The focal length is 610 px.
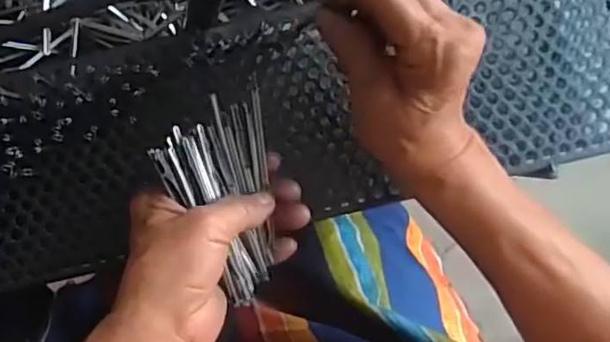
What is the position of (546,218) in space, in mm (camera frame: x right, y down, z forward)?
(131, 26, 376)

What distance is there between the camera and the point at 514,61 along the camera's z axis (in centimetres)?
44.3

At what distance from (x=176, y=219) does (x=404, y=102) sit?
5.32 inches

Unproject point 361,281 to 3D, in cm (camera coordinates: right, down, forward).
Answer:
(3.9, 8.5, 49.3)

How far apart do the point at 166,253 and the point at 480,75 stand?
9.98 inches

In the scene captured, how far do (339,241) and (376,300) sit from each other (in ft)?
0.173

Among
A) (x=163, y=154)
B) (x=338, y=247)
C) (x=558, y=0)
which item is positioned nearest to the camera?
(x=163, y=154)

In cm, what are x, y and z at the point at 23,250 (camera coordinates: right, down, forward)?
(-18.7, 5.3, 38.2)

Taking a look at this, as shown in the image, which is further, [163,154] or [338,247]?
[338,247]

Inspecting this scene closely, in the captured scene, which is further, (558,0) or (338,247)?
(338,247)

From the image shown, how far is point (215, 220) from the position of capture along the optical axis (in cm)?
32.7

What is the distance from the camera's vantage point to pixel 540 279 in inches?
14.20

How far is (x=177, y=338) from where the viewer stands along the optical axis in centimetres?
31.3

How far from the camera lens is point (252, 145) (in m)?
0.365

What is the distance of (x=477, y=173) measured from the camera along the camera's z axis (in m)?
0.367

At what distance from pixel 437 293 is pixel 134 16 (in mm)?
334

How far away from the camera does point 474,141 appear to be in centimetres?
37.5

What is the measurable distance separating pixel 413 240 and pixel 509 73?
17.9 cm

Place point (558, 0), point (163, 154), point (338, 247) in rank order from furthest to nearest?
point (338, 247) > point (558, 0) > point (163, 154)

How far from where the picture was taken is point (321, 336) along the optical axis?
0.479 metres

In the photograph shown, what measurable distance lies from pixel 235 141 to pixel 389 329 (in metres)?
0.203

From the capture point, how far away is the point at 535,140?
45.3 centimetres
